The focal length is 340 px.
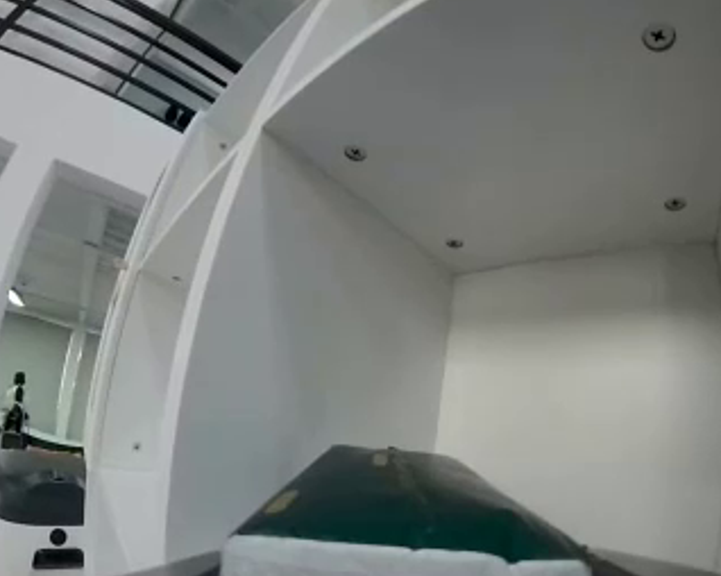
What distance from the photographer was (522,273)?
0.310 m

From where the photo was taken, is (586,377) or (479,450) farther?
(479,450)

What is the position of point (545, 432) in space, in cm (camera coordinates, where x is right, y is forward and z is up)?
(15.0, 23.5, -11.1)

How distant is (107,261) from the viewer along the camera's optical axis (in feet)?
10.321

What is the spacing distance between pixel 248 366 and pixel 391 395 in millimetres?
127

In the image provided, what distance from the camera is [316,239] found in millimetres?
246

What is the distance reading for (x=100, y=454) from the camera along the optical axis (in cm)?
41.4

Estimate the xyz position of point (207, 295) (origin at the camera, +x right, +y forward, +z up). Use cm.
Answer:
(-8.4, 18.8, -0.2)

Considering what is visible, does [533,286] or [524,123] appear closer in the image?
[524,123]

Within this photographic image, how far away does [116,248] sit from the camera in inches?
108.52

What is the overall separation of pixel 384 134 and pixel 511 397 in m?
0.227

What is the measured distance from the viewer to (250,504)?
0.172 m

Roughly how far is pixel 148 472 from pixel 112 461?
0.192 feet

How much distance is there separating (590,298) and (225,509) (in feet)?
1.020

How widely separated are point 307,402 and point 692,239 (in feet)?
1.030

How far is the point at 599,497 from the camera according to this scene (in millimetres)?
182

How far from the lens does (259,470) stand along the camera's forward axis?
182 mm

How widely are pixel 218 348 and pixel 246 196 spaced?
93mm

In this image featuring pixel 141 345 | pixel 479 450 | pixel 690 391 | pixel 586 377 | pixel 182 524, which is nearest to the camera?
pixel 182 524

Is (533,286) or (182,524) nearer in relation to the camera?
(182,524)

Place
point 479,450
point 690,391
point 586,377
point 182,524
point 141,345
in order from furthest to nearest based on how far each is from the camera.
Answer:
point 141,345 > point 479,450 > point 586,377 > point 690,391 > point 182,524

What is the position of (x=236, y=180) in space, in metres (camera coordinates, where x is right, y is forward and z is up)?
(-0.076, 0.216, 0.068)

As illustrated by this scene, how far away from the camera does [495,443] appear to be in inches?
10.27
